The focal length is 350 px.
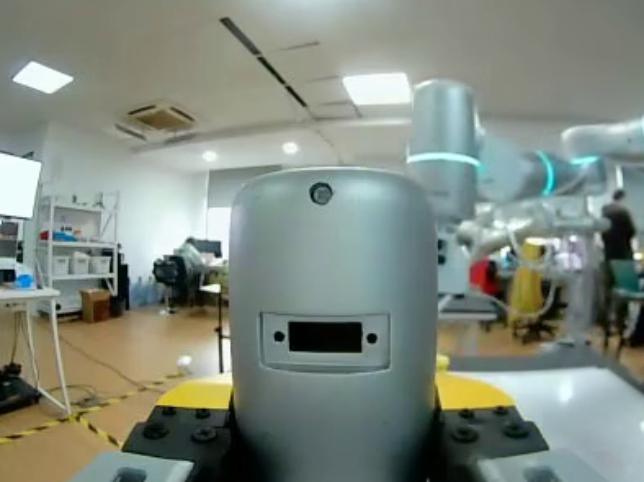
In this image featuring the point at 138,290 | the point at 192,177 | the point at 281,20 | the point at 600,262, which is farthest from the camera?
the point at 192,177

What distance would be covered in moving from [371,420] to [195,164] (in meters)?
6.01

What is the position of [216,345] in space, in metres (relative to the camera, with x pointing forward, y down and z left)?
(3.325, 1.072, 1.084)

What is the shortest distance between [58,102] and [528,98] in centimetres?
528.7

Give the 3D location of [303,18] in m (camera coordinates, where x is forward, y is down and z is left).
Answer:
(2.113, -1.587, 0.156)

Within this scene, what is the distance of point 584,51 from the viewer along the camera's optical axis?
1913 mm

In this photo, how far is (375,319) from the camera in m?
0.07

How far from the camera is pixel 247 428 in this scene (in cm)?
7.4

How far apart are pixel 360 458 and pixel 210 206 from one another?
6.15 meters

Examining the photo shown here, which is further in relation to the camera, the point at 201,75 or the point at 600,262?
the point at 201,75

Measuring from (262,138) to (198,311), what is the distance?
271.2 cm

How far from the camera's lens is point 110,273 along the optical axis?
4.07m

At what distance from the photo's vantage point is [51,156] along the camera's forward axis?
346.0 centimetres

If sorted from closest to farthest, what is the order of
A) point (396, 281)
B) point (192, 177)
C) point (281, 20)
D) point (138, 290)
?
point (396, 281)
point (281, 20)
point (138, 290)
point (192, 177)

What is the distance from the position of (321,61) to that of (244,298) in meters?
3.08

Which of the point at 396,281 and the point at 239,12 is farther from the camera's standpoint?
the point at 239,12

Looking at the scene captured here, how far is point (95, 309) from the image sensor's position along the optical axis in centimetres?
358.8

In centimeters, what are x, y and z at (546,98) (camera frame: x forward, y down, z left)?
(286.0, -148.9, -235.1)

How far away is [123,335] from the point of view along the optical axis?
10.597 ft

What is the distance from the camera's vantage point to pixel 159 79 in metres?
2.85

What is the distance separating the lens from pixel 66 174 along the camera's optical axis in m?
3.68

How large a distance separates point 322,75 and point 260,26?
93.4 centimetres

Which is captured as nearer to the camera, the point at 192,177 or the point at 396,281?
the point at 396,281
